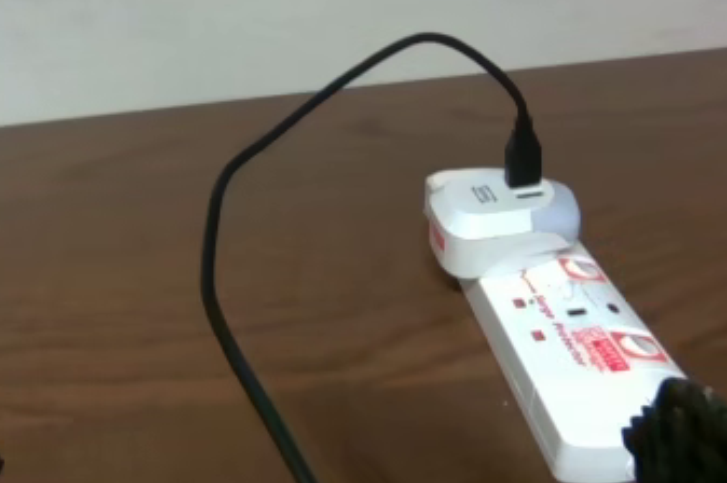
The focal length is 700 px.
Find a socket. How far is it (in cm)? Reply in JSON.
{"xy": [564, 348], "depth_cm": 29.9}
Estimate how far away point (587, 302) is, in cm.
32.1
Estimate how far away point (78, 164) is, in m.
0.55
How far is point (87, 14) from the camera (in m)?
0.58
